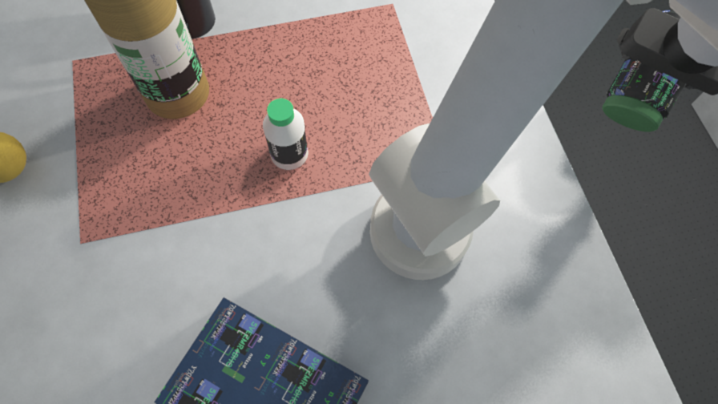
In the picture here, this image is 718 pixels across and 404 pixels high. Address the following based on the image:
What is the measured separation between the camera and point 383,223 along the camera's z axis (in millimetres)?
645

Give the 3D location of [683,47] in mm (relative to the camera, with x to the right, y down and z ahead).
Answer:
(319, -152, 542)

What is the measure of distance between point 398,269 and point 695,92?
5.051 ft

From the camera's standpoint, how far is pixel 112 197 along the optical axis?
2.262 ft

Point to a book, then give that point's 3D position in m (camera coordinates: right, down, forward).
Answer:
(256, 366), at (-0.109, 0.176, 0.587)

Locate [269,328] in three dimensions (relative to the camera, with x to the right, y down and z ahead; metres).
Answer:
(-0.098, 0.138, 0.603)

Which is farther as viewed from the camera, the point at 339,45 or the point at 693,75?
the point at 339,45

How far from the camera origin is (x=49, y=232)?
26.41 inches

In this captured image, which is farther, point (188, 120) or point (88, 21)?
point (88, 21)

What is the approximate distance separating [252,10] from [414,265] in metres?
0.46

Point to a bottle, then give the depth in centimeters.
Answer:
(285, 135), 63.9 centimeters

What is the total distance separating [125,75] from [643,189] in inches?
55.53

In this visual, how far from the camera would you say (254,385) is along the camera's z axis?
0.58 meters

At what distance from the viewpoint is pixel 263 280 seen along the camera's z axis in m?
0.65

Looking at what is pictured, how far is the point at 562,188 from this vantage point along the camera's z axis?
2.314 feet

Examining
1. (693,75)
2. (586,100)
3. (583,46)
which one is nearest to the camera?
(583,46)

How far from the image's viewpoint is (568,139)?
1.64 metres

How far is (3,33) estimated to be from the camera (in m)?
0.79

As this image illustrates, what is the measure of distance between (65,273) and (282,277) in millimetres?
257
